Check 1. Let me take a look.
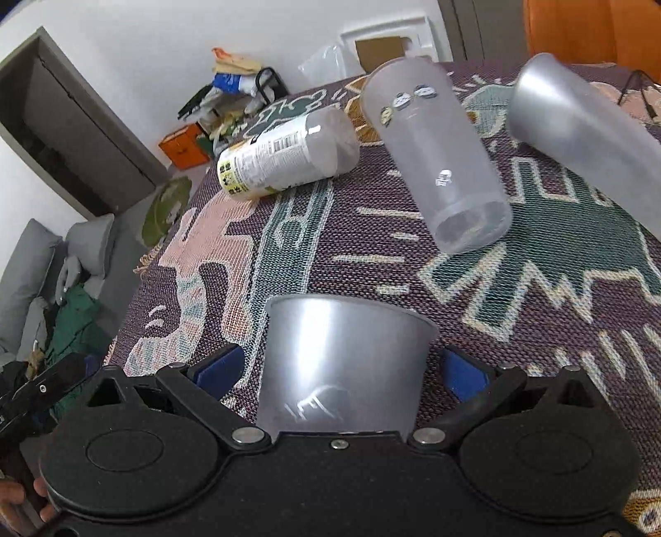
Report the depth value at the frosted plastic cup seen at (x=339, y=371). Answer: 102 mm
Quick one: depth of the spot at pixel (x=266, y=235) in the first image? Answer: 267 mm
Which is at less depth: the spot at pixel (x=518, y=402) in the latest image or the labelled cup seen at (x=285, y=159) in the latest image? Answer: the spot at pixel (x=518, y=402) in the latest image
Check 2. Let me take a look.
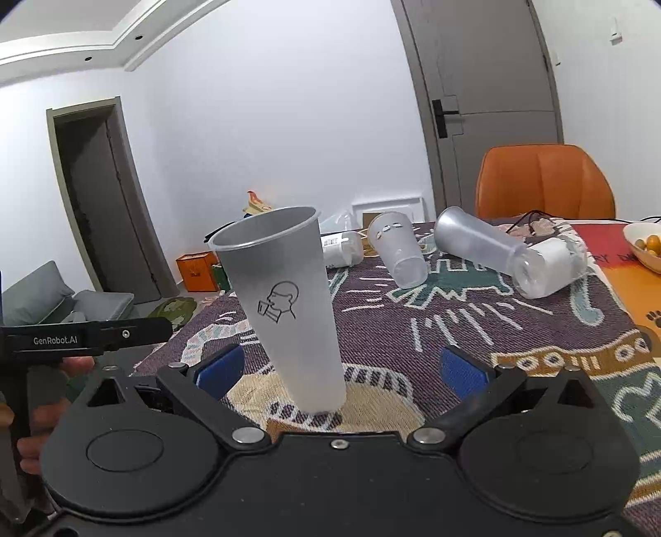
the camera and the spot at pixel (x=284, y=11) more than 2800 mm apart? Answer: no
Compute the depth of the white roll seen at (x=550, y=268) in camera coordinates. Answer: 309 mm
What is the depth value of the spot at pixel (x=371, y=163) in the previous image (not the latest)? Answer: 264 mm
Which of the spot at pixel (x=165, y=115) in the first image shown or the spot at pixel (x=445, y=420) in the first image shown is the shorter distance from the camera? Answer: the spot at pixel (x=445, y=420) in the first image shown
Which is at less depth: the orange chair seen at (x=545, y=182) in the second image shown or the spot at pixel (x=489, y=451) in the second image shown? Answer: the spot at pixel (x=489, y=451) in the second image shown
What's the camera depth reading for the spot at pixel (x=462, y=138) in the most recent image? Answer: 1567 mm
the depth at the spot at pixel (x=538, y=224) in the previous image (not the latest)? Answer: 175 mm
